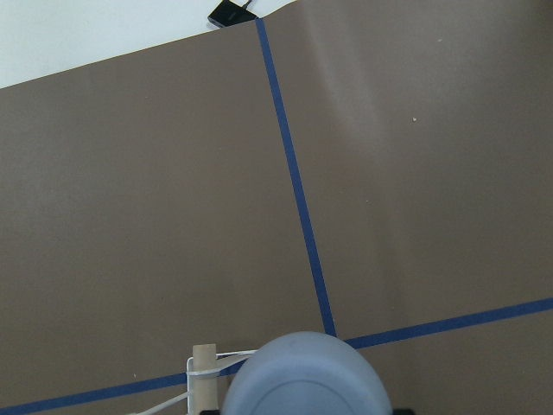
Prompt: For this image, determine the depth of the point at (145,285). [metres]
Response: 0.431 metres

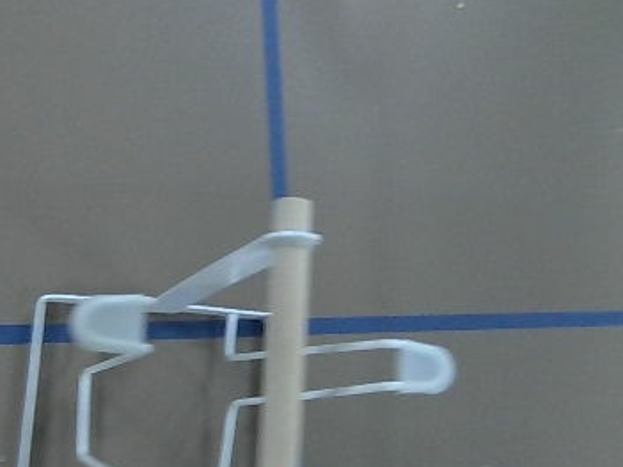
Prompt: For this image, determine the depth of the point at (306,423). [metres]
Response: 0.469 metres

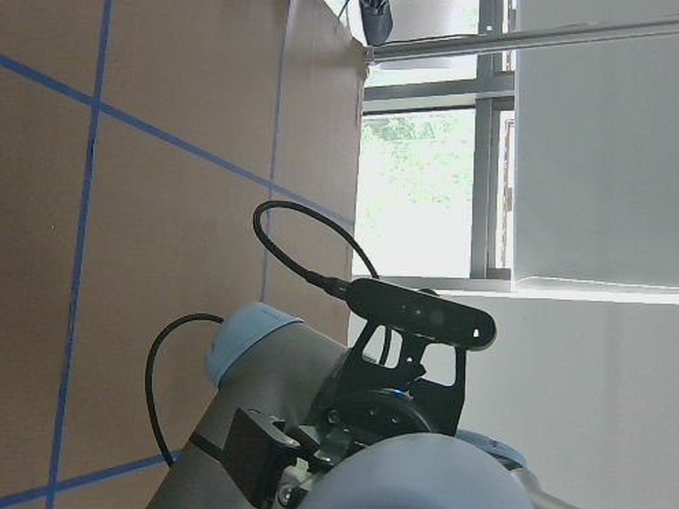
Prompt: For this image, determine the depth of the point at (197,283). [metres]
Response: 0.859 metres

